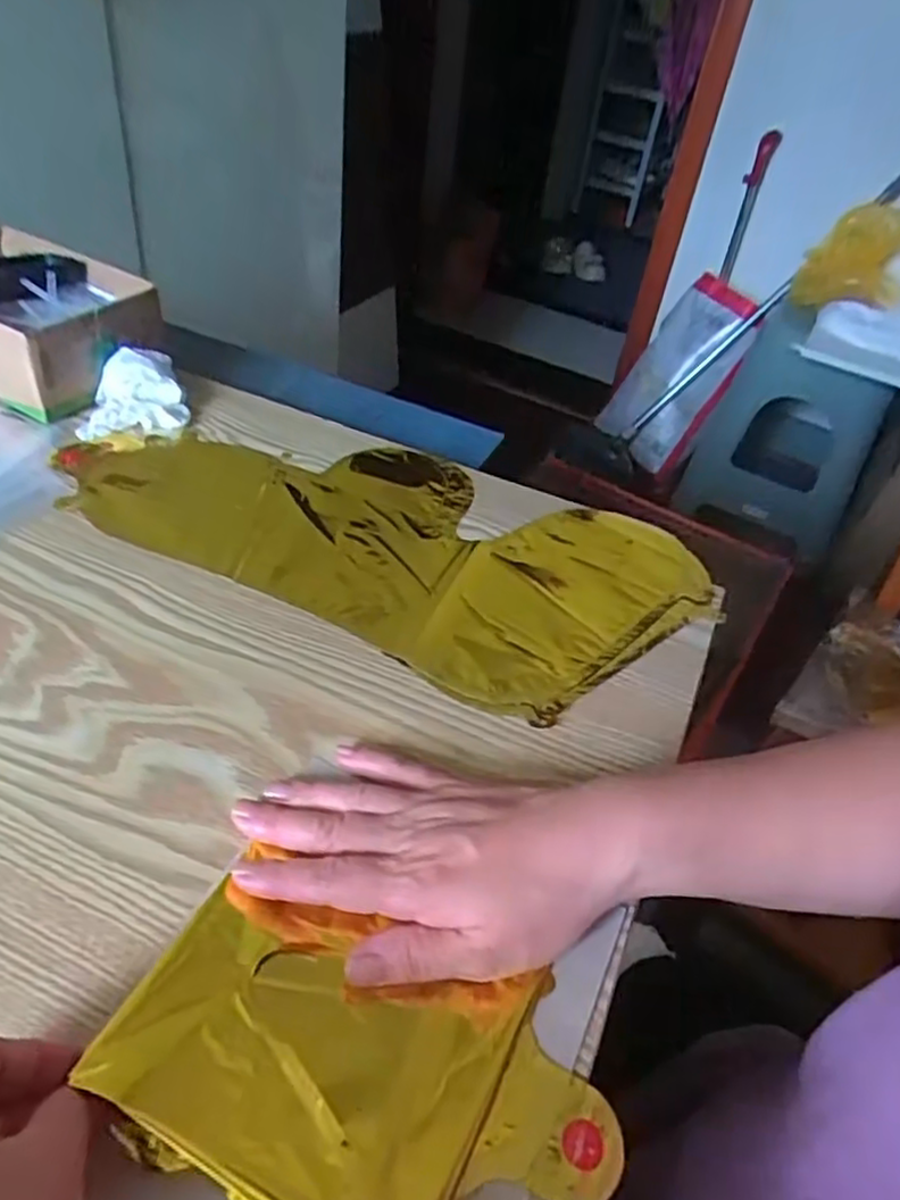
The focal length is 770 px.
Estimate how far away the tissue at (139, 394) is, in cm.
59.1
